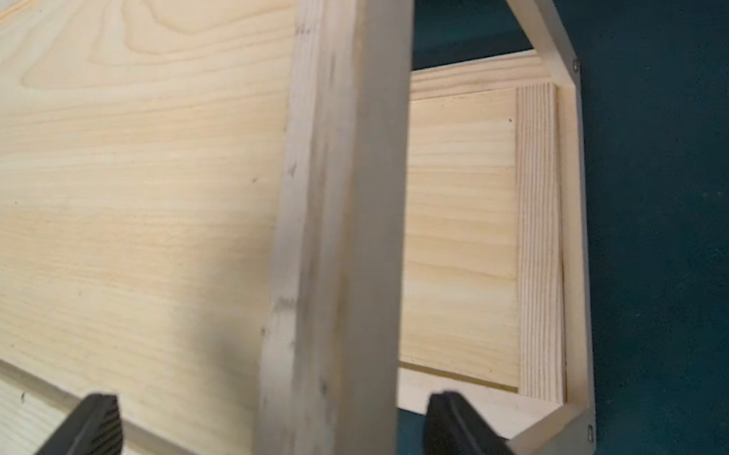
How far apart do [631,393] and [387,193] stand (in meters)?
0.222

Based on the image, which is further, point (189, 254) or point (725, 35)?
point (725, 35)

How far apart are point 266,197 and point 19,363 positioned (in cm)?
11.2

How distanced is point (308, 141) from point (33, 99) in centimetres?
16.2

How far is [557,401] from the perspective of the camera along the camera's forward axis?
257 mm

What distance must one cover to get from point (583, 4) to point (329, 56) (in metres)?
0.261

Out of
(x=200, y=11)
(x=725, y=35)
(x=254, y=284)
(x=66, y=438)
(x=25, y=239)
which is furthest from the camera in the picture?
(x=725, y=35)

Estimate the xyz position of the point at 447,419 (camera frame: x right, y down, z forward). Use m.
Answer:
(0.012, 0.030, 0.093)

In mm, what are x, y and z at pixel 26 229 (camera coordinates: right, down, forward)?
(-126, 2, 163)

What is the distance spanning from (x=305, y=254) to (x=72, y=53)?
0.501 ft

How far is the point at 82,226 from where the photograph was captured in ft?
0.480

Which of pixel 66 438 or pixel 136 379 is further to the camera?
pixel 136 379

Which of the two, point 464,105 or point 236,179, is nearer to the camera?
point 236,179

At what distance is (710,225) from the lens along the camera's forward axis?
0.262 meters

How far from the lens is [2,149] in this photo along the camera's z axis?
0.603 ft

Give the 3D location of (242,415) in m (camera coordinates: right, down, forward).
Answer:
(-0.026, 0.037, 0.106)

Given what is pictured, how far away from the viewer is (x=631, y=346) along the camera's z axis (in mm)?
269

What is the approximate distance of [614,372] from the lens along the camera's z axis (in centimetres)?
27.1

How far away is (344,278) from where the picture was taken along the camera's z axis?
81 millimetres

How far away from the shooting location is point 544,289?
0.875 feet

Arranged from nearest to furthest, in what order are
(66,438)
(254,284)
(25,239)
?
(66,438) → (254,284) → (25,239)

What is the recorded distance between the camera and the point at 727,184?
0.261 meters

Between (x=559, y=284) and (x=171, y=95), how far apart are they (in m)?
0.202
